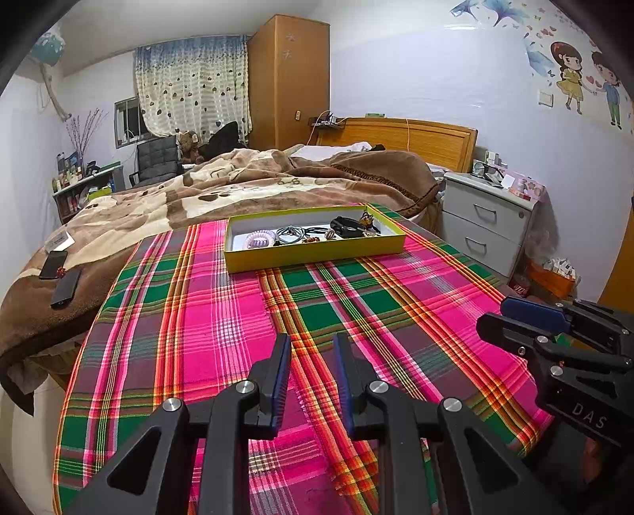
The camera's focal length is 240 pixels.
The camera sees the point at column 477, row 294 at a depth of 29.0 centimetres.
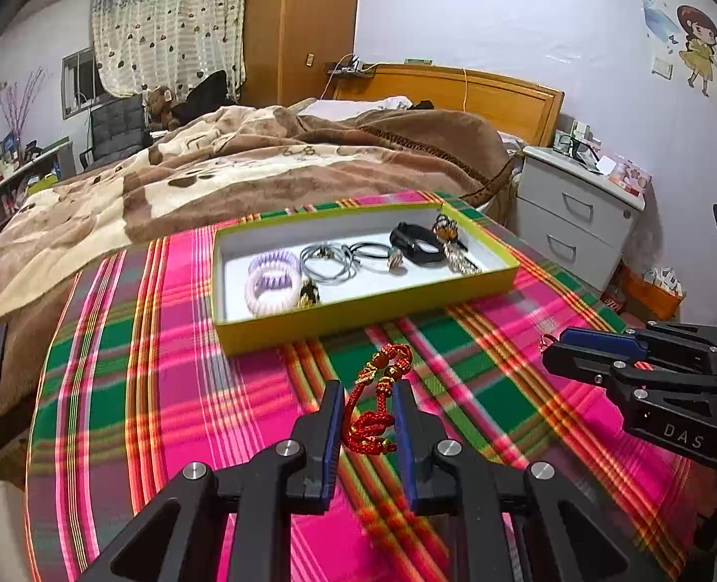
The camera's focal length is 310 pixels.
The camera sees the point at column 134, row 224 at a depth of 50.0 centimetres.
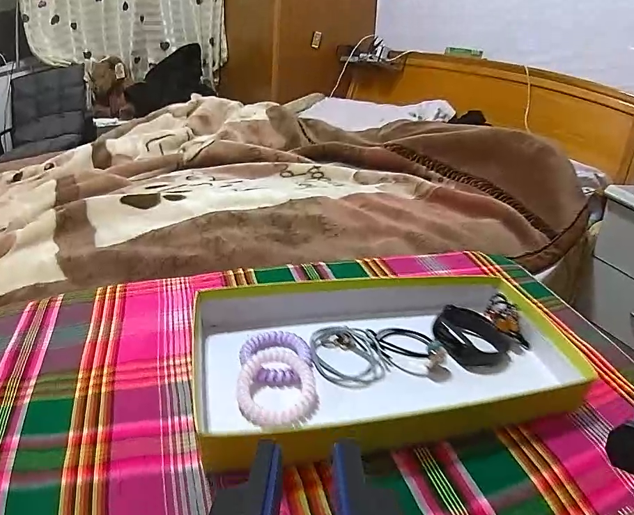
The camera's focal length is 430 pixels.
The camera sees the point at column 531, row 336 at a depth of 33.9 centimetres.
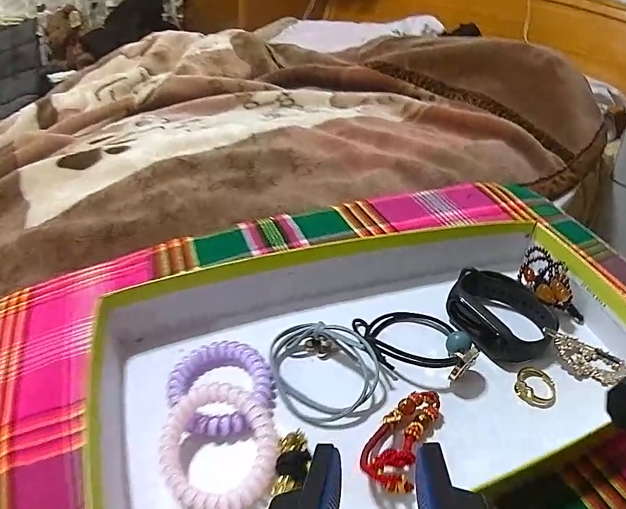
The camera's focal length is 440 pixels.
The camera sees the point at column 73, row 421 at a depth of 18.4 centimetres.
